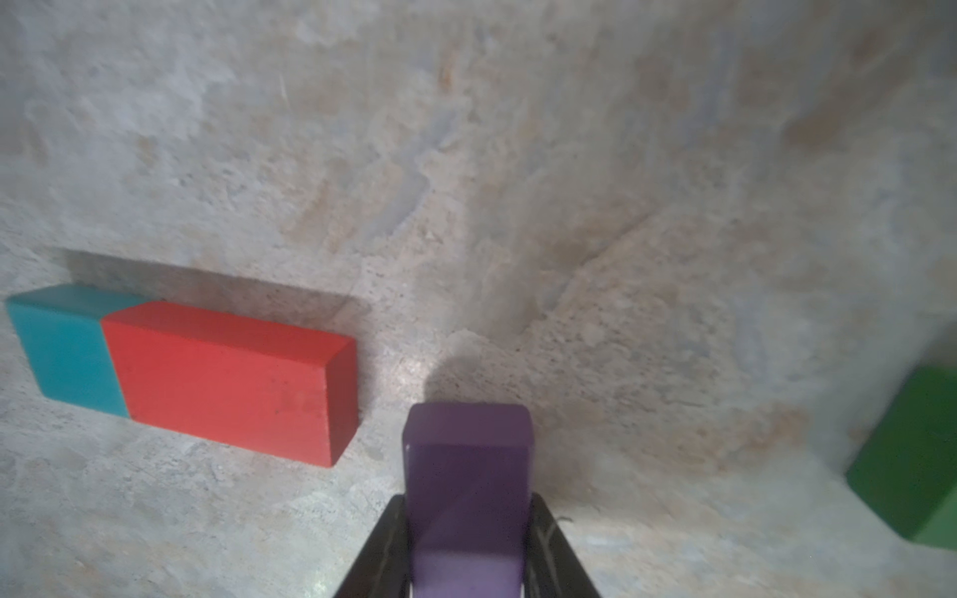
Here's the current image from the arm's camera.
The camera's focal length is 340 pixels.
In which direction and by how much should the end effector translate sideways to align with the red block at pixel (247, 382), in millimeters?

54 mm to the left

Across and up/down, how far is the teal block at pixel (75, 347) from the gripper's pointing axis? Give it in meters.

0.104 m to the left; 0.041 m up

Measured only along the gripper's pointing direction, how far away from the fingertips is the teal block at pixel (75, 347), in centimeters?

1.2 cm

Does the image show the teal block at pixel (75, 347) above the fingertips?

yes

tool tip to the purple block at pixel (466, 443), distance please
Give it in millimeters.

30 mm

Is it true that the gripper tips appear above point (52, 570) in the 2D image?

yes

